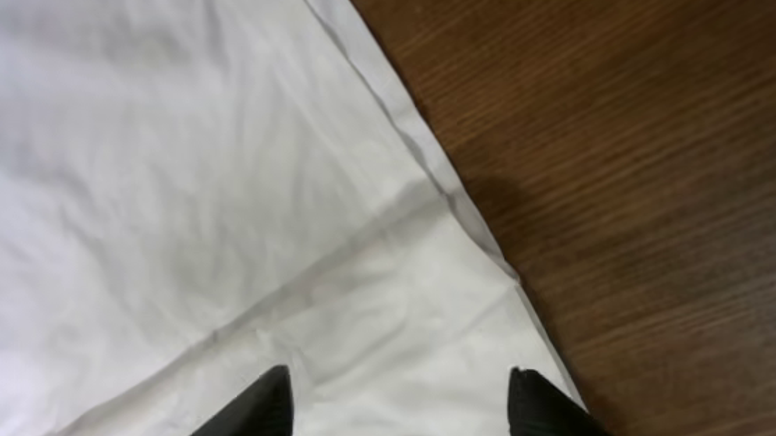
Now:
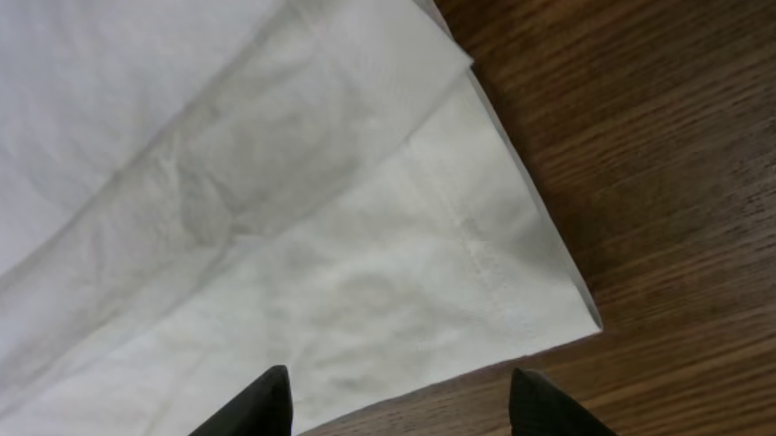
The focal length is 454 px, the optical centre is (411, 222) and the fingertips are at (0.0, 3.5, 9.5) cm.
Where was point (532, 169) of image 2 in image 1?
[566, 359]
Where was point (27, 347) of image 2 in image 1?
out of view
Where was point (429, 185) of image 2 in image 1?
[480, 366]
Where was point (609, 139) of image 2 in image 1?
[629, 340]
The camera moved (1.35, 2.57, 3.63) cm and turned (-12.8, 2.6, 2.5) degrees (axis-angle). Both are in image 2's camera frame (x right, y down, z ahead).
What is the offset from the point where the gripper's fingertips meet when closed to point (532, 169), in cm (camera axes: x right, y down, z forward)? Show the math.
Same point in image 1: (566, 359)
Lens distortion: small
Without the rotation = (566, 359) rotated by (12.8, -2.6, -2.5) degrees = (541, 247)
Shift in y = 247 - 169 = 78 px
Pixels from centre = 247 - 222 = 25 px
Depth = (focal length * move down - pixels from centre * move ahead) / shift = (454 * 2.57 - 25 * 3.63) / 78 = (1166.78 - 90.75) / 78 = 1076.03 / 78 = 13.8 cm
Right of the camera = (x - centre x) * depth / focal length = (532 - 411) * 13.8 / 454 = 3.7 cm
Down from the camera = (y - centre y) * depth / focal length = (169 - 222) * 13.8 / 454 = -1.6 cm
Offset = (right, down, depth) - fingertips = (3.7, -1.6, 13.8) - (0.0, 3.5, 9.5) = (3.7, -5.1, 4.3) cm
Between the fingers? no
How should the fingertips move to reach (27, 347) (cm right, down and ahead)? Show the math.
Same point in image 1: out of view, so can't triangulate
Depth: about 19.8 cm
Right of the camera: about -17.0 cm
Down from the camera: about 5.5 cm
Offset = (right, down, depth) - fingertips = (-17.0, 5.5, 19.8) - (0.0, 3.5, 9.5) = (-17.0, 2.0, 10.3) cm
Between the fingers? no
